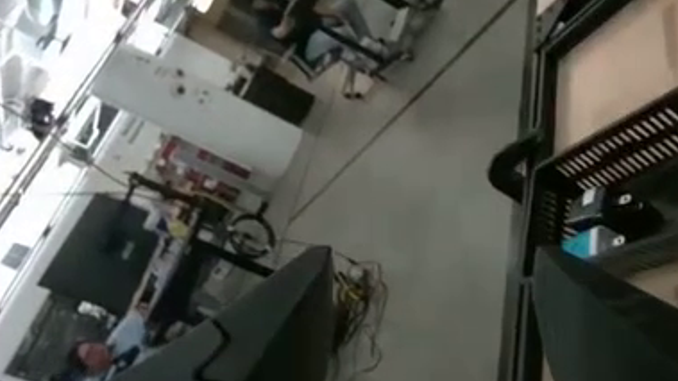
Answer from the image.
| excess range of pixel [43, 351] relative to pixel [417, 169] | 0.58 meters |
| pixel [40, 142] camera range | 4.69 meters |
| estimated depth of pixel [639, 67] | 0.51 meters |
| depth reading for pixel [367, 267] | 3.28 meters |
